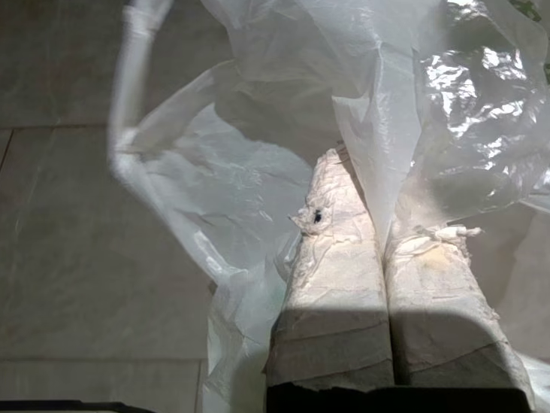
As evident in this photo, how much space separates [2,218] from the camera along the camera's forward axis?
886 millimetres

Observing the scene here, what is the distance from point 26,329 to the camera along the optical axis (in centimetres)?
79.6

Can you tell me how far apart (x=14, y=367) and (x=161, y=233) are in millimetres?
285

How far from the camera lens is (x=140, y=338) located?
75.4cm

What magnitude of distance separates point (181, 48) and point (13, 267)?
49.8 centimetres

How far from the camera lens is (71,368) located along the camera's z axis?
0.75 meters

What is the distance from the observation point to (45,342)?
0.78m

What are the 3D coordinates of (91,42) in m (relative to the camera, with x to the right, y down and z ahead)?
(-0.374, -0.338, 1.025)

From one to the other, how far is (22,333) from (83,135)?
14.01 inches

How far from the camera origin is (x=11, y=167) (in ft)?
3.04

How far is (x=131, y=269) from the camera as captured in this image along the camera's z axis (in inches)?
31.73

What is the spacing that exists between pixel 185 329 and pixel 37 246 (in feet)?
1.00

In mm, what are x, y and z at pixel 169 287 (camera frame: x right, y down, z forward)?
(-161, 126, 783)

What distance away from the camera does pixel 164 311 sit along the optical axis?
0.77 m

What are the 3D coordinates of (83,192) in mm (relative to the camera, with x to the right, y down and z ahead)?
(-329, -26, 881)

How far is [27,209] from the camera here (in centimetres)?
88.6
